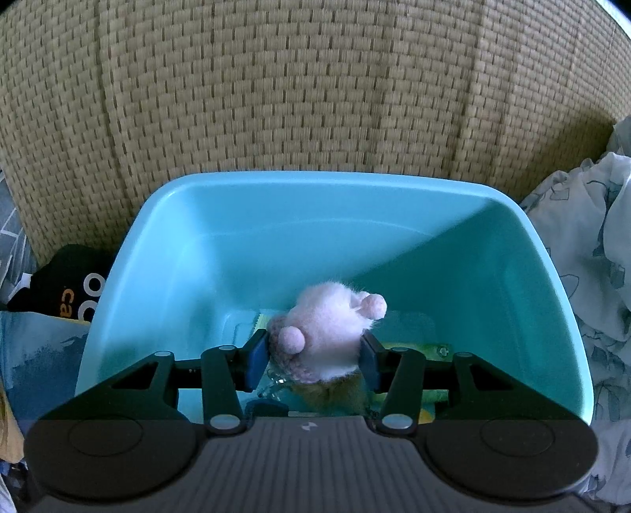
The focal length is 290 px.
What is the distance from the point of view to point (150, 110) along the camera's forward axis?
0.208m

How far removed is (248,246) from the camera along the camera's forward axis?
8.67 inches

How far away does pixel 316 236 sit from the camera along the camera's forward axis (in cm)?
21.2

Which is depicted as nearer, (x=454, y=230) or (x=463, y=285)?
(x=454, y=230)

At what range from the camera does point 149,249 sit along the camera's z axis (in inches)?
6.07

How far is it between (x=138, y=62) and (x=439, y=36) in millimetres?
261

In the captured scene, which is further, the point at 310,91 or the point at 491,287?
the point at 310,91

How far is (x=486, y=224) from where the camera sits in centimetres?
19.1

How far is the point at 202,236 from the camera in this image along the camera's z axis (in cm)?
20.6

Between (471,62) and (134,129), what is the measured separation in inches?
12.66

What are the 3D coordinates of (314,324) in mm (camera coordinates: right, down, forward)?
(1, 27, 130)

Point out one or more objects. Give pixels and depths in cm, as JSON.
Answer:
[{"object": "pink plush toy", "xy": [326, 336], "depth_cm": 12.9}, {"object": "teal bin", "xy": [523, 276], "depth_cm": 16.0}]

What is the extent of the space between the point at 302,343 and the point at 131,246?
10.9 cm

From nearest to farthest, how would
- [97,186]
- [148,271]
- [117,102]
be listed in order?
[148,271] → [117,102] → [97,186]

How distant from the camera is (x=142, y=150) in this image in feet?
0.765

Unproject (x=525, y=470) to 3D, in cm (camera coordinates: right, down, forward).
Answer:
(4.2, 4.0, 3.5)

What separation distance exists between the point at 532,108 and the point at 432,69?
14.0 cm

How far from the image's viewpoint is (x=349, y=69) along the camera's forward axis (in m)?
0.209
